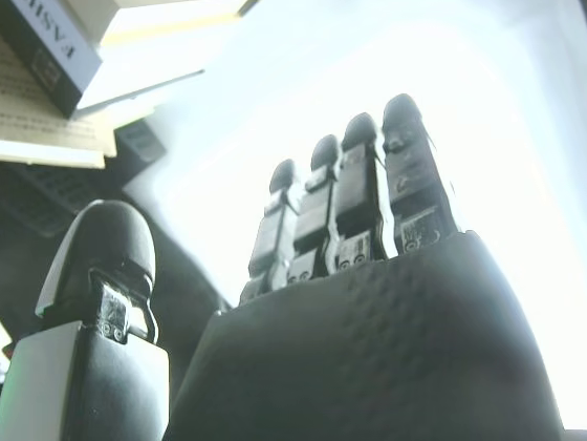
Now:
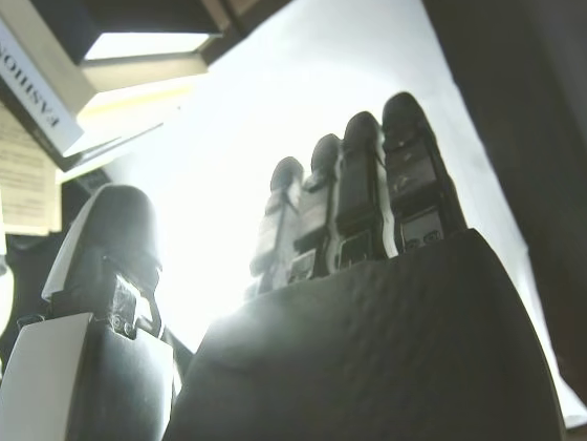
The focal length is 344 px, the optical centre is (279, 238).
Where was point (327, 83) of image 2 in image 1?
[403, 7]
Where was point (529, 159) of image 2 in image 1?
out of view
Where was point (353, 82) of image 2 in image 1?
[437, 3]
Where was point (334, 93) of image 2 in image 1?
[412, 20]
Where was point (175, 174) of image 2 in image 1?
[223, 132]
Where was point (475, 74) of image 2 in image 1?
out of view
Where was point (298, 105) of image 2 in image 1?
[365, 39]
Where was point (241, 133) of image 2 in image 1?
[296, 80]
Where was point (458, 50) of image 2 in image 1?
out of view
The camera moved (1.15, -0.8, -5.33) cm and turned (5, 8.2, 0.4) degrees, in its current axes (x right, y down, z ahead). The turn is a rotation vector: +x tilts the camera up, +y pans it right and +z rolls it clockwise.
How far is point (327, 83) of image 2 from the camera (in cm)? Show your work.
Match in image 1: (403, 7)
Lens distortion: small
Corrected for the turn = (403, 7) rotated by (-5, -8.2, -0.4) degrees = (344, 55)
Disparity in y = 55 − 83 = -28 px
Pixels from centre = 55 − 238 = -183 px
Depth = (focal length × move down − pixels from centre × move ahead) ÷ disparity = (344 × (-0.8) − (-183) × (-5.33)) ÷ (-28) = (-275.2 − 975.39) ÷ (-28) = -1250.59 ÷ (-28) = 44.7 cm
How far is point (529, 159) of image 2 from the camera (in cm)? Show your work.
Match in image 1: out of view, so can't triangulate
Depth by eye ≈ 40.7 cm
